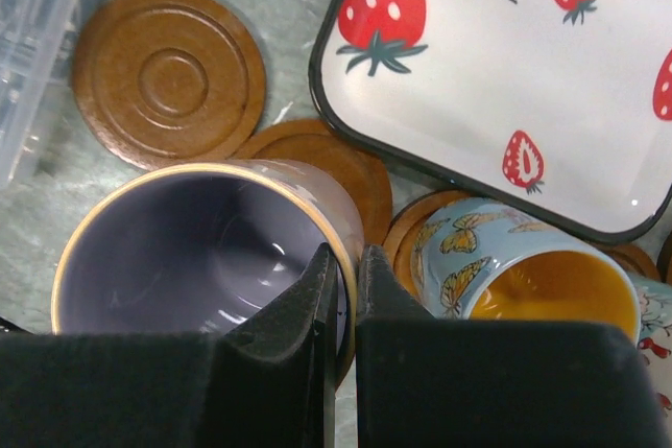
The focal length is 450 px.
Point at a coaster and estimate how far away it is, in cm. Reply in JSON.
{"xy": [169, 72], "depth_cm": 27.0}
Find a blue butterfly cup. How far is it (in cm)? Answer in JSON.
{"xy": [485, 249], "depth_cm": 21.0}
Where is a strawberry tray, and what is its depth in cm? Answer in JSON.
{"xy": [519, 66], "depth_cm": 30.2}
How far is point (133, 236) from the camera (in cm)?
14.4
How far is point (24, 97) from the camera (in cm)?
23.2
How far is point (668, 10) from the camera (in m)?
0.311
